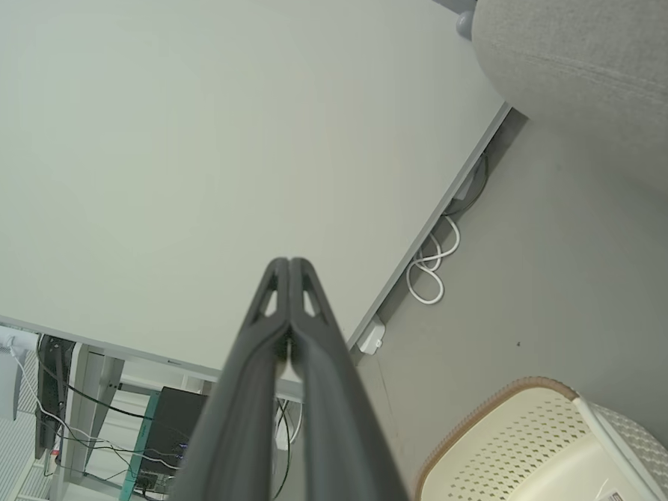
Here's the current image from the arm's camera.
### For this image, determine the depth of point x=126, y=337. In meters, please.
In this image, the depth of point x=126, y=337 is roughly 0.870 m.

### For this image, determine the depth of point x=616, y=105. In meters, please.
In this image, the depth of point x=616, y=105 is roughly 0.236 m.

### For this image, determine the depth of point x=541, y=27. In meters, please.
In this image, the depth of point x=541, y=27 is roughly 0.283 m.

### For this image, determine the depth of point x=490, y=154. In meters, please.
In this image, the depth of point x=490, y=154 is roughly 0.834 m.

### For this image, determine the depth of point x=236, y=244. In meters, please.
In this image, the depth of point x=236, y=244 is roughly 0.783 m.

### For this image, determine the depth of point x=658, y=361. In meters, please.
In this image, the depth of point x=658, y=361 is roughly 0.446 m.

